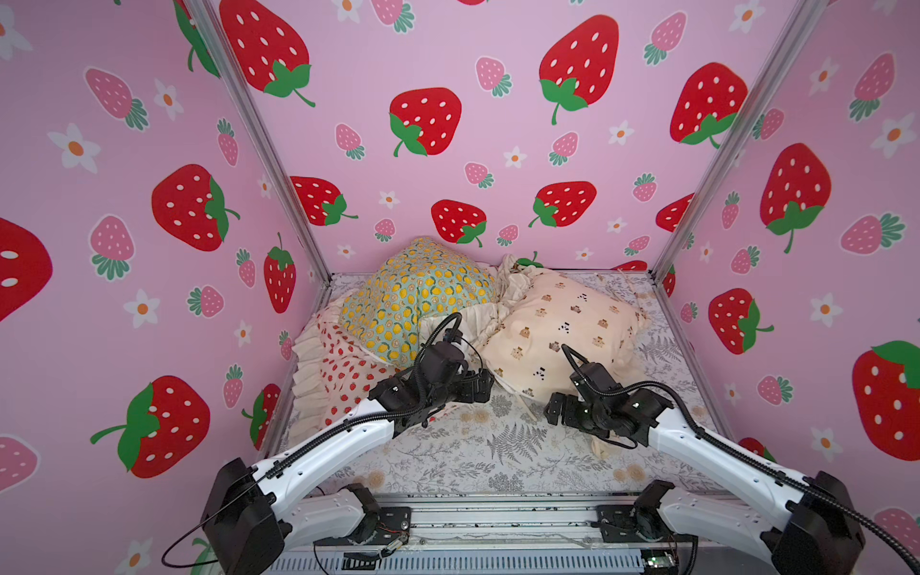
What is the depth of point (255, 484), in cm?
41.9
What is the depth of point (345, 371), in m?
0.908
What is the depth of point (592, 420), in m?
0.680
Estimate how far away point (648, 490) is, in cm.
69.1
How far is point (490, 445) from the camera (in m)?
0.871
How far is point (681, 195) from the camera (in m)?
1.052
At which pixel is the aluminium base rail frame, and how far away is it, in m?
(439, 533), 0.748 m
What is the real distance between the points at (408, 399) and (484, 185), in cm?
71.0
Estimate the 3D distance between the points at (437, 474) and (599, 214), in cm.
88.4
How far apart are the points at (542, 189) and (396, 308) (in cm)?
56.2
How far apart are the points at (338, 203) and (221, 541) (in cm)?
88.3
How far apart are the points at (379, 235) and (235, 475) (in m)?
0.864
